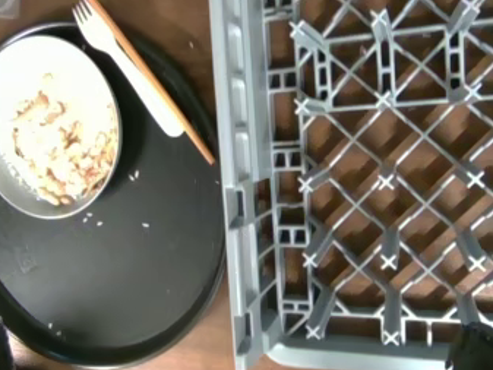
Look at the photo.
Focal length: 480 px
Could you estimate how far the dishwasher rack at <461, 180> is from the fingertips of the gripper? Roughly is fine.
About 33 cm.
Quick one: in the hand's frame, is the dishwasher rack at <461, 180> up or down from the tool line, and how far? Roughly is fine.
The TCP, moving up or down in the gripper's frame to center on the dishwasher rack at <461, 180>, needs to go 9 cm down.
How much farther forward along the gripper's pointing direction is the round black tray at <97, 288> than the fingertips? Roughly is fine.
That'd be 34 cm.
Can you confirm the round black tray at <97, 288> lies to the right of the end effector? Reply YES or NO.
NO
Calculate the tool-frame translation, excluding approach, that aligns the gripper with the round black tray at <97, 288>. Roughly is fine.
It's 15 cm left and 25 cm down in the gripper's frame.
